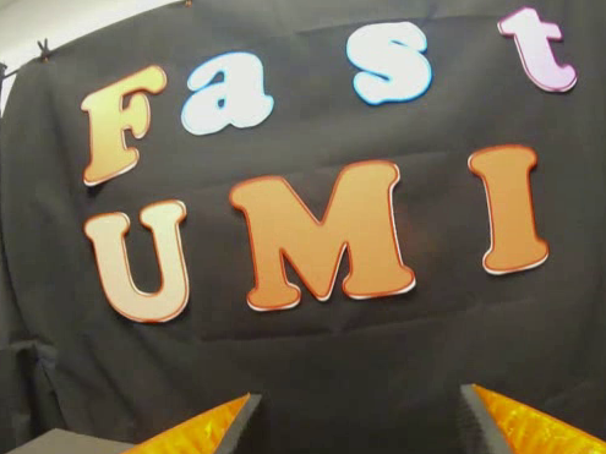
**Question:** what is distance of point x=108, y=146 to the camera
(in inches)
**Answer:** Looks like 35.8in.

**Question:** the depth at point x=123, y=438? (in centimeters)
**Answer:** Roughly 87.8cm.

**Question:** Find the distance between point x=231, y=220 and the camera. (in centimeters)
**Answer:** 85.3cm from the camera.

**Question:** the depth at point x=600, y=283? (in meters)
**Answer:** It's roughly 0.721m from the lens.

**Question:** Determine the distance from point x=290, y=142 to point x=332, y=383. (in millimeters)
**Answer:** It's about 613mm.

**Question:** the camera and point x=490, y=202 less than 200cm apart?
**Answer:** Yes

